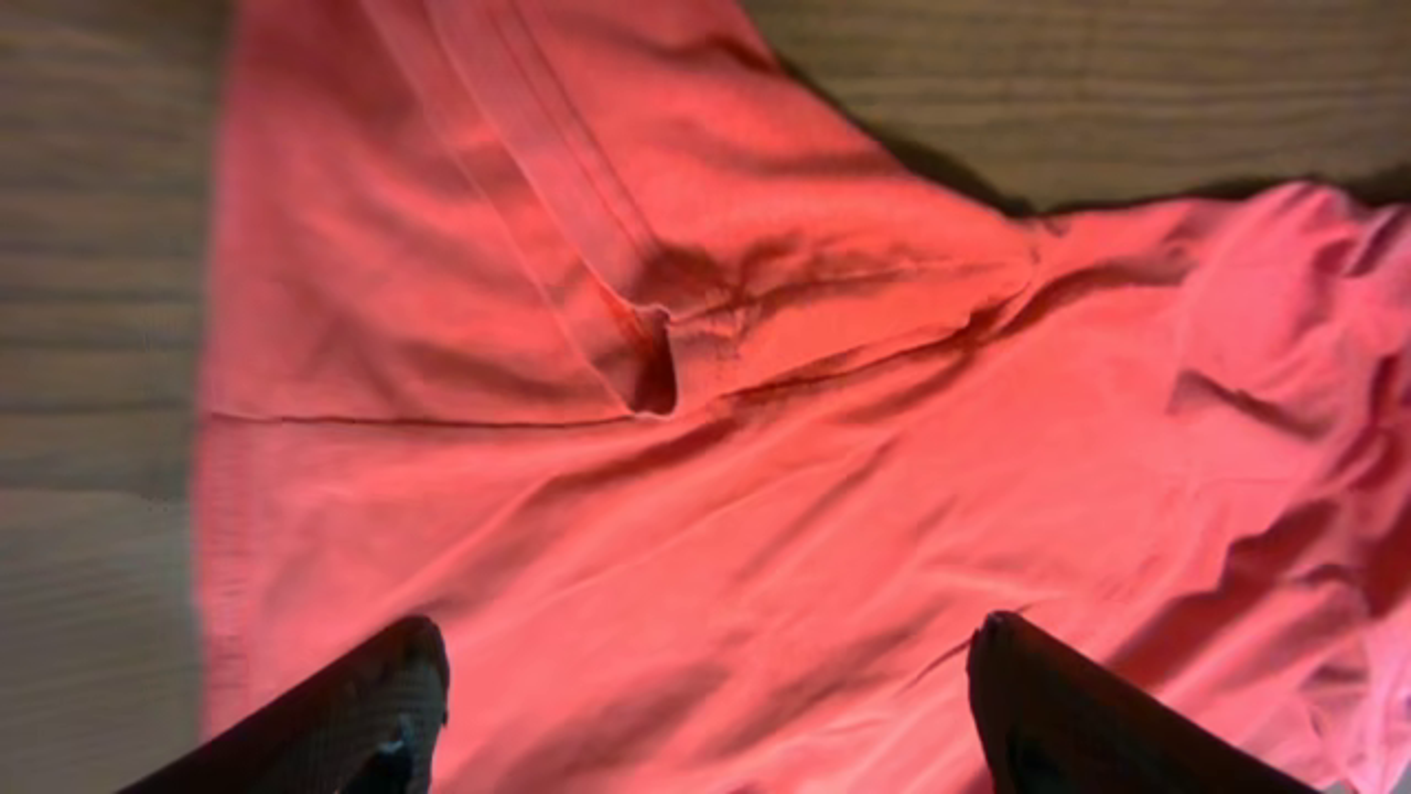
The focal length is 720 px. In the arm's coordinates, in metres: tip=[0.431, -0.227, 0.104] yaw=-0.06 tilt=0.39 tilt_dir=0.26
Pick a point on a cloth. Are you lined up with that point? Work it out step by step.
Cloth: at (677, 406)
Going straight down, the gripper lands at: (561, 403)
Error right in the picture: about 0.029 m
Error up in the picture: about -0.002 m
Picture right, in the arm's axes = (cos(yaw), sin(yaw)) = (cos(-0.06), sin(-0.06)) = (0.998, -0.060)
Picture up, in the arm's axes = (-sin(yaw), cos(yaw)) = (0.060, 0.998)
Move = error right * picture right + error up * picture up = 0.029 * (0.998, -0.060) + (-0.002) * (0.060, 0.998) = (0.029, -0.004) m
Goal = tip + move = (0.431, -0.227) + (0.029, -0.004) = (0.460, -0.231) m
Length of the move = sqrt(0.029^2 + (-0.004)^2) = 0.029 m
Lined up (within 0.02 m)? 0.029 >= 0.02, so no
